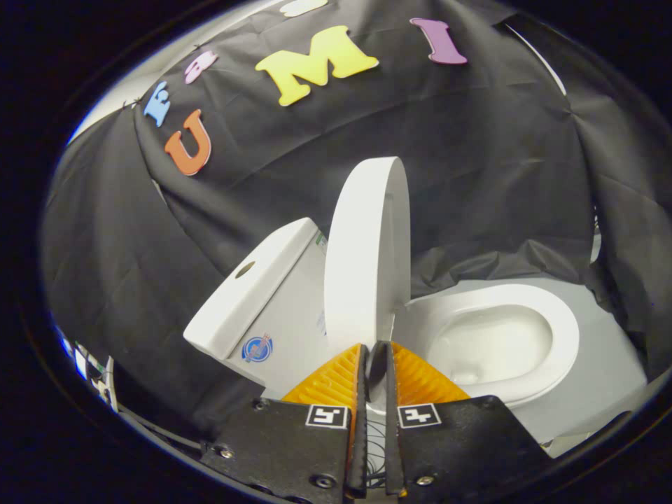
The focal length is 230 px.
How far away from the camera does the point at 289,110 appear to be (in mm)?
717

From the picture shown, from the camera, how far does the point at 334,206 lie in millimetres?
991

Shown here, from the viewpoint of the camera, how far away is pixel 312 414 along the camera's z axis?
0.207 ft

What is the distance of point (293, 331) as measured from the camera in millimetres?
354

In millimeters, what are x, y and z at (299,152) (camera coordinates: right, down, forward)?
(-170, -467, 848)

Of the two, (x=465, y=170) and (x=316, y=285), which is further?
(x=465, y=170)

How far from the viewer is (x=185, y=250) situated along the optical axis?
1109mm

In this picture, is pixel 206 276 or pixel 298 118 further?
pixel 206 276

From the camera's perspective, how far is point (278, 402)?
0.070 meters

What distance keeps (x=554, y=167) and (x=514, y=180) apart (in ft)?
0.683

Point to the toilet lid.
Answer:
(365,259)

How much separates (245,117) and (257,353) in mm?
1002

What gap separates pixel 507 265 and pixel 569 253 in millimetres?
343

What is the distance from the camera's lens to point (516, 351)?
34.4 centimetres

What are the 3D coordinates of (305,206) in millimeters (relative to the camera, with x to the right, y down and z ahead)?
(-145, -239, 1013)

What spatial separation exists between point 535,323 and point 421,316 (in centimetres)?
27.8

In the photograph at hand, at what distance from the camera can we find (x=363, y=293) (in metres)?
0.132

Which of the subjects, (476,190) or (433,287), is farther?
(433,287)

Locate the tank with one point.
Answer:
[260,294]

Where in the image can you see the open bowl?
(498, 339)
